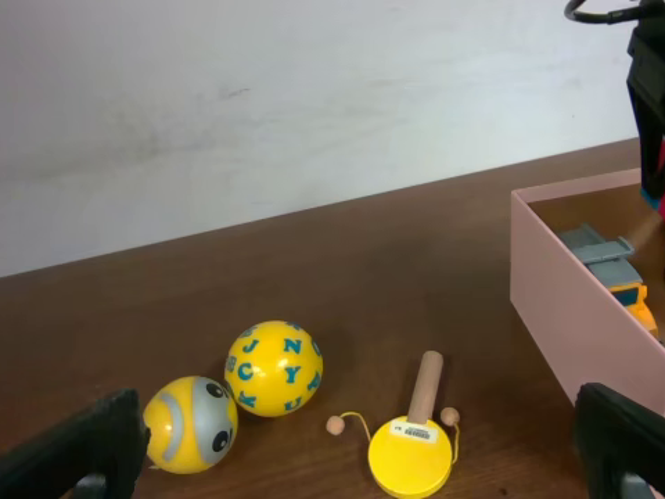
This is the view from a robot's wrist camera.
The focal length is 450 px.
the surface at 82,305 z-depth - 20 in
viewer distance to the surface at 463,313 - 15 in
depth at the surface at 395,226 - 21 in
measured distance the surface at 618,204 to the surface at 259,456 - 12 in
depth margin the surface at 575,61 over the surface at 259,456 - 11 in
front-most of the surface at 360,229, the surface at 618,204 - The surface at 618,204
